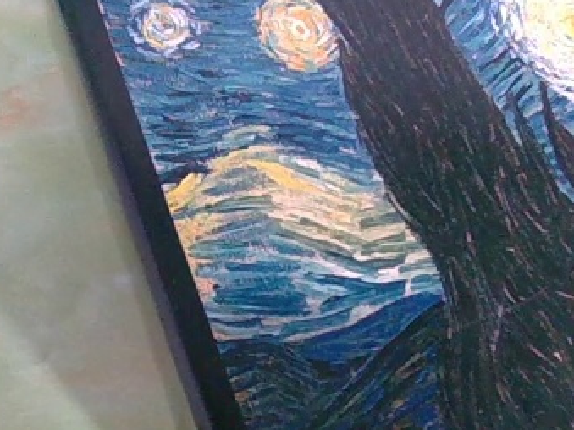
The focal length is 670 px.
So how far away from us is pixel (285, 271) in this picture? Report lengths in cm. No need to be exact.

Approx. 9 cm

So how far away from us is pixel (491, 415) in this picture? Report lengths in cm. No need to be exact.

Approx. 9 cm

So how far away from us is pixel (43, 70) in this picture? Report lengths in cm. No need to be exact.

Approx. 19 cm

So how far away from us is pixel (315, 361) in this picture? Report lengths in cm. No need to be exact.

Approx. 9 cm

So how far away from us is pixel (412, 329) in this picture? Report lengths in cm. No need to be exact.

Approx. 10 cm

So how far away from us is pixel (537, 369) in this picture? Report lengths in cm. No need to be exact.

Approx. 10 cm

